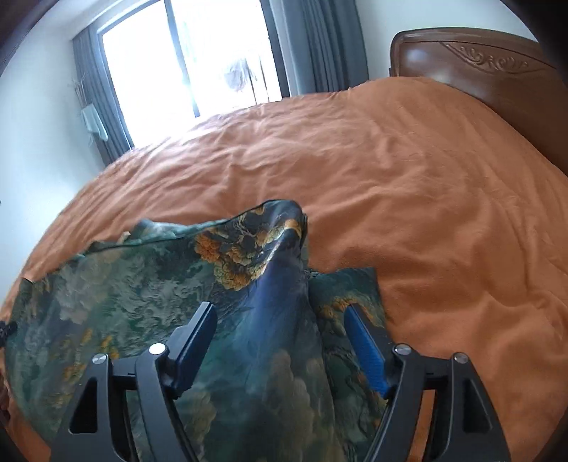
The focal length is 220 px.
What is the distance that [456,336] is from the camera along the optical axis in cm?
11.5

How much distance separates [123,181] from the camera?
543 millimetres

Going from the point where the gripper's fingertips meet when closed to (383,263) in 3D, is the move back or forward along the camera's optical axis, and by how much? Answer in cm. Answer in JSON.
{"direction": "forward", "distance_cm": 4.8}

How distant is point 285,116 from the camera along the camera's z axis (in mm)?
740

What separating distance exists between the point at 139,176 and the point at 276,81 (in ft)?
6.816

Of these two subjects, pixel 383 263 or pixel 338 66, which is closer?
pixel 383 263

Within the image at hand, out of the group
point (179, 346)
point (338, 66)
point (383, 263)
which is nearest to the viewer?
point (179, 346)

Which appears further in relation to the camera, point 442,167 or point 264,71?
point 264,71

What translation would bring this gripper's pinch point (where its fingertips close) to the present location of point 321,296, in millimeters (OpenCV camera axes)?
(28, -2, 15)

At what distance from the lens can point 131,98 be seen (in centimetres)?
171.6

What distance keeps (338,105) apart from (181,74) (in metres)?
2.016

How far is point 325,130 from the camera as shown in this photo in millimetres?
502

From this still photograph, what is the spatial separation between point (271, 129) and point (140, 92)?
2.433m

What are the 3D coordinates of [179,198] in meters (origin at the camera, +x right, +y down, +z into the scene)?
(-0.172, -0.081, 0.341)

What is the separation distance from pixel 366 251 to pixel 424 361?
0.141m

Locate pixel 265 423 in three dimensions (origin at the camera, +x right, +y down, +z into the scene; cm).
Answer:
(-0.6, 8.1, 7.5)

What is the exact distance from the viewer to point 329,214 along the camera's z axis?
245 mm

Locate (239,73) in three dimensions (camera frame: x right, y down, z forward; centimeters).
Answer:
(-45.7, -193.9, 187.3)

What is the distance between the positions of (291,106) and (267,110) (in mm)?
120

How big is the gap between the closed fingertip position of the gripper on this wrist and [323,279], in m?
0.042

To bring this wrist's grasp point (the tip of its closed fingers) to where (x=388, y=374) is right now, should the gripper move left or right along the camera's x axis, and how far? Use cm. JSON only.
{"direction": "right", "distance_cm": 3.8}

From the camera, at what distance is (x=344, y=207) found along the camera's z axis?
0.248m

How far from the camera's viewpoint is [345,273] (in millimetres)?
156

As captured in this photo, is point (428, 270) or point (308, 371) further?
point (428, 270)

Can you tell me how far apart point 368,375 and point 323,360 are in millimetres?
35

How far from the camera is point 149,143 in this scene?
95.0 centimetres

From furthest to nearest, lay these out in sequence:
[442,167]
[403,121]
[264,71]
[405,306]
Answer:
1. [264,71]
2. [403,121]
3. [442,167]
4. [405,306]
